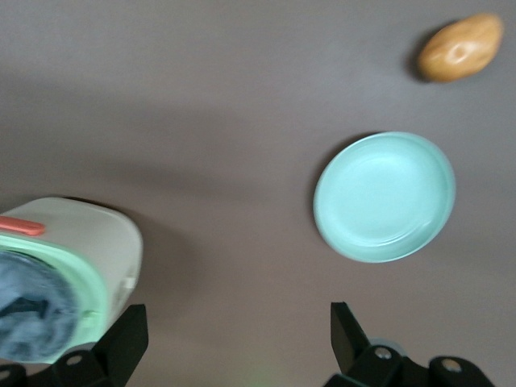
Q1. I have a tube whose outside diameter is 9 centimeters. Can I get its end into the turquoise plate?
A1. yes

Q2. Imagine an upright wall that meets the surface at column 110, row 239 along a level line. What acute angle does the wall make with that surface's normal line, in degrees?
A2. 85 deg

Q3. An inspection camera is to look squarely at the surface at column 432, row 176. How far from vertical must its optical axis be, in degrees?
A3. 19 deg

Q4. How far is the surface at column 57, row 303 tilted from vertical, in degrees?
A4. 82 deg

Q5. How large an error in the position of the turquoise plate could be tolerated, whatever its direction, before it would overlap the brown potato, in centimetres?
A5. 7 centimeters

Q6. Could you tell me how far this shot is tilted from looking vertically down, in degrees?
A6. 17 deg

